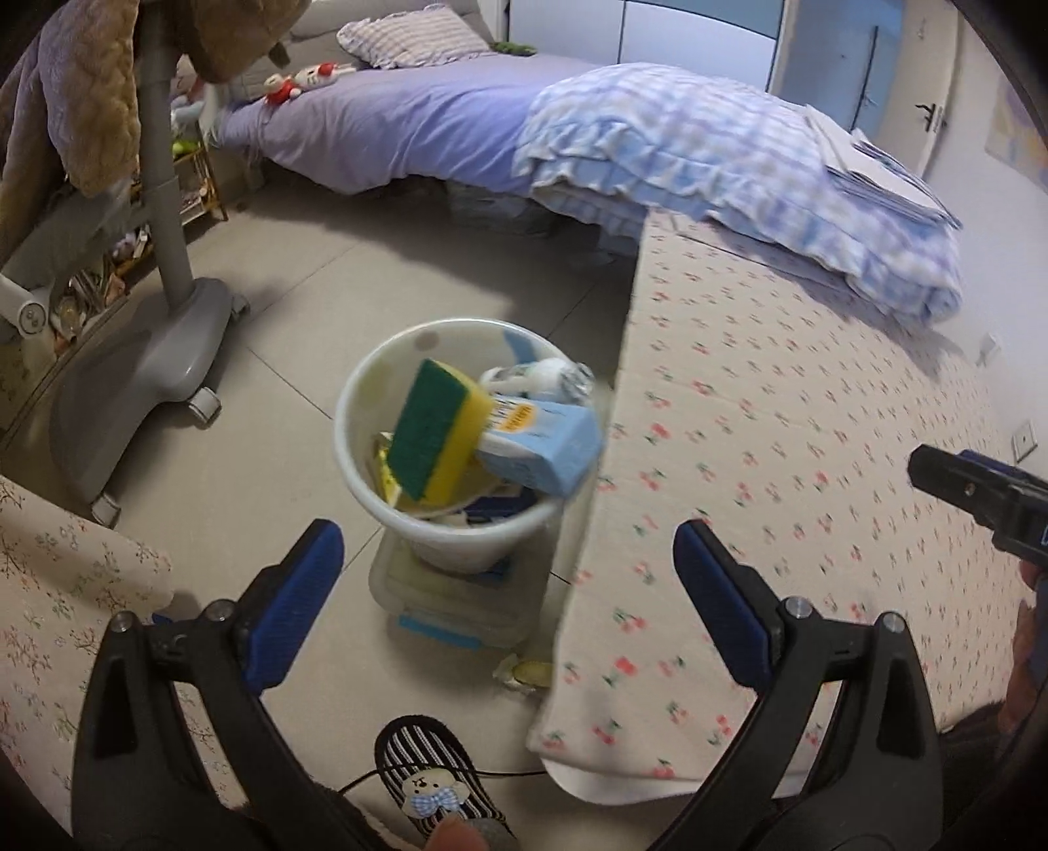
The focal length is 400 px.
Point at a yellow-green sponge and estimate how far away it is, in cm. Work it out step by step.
Position in the image: (442, 423)
Endpoints: (411, 497), (462, 373)
Apparent size = √((462 − 411)² + (497 − 373)²) = 134 px
Real size ≈ 8.9 cm
Distance = focal length × real size ÷ apparent size = 400 × 8.9 ÷ 134 = 26.6 cm
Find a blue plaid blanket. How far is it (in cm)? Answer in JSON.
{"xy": [613, 143], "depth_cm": 43.2}
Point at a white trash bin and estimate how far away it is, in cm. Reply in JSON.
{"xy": [373, 397], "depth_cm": 31.2}
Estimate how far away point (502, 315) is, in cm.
78.6
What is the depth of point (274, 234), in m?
1.005
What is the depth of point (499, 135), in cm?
59.1
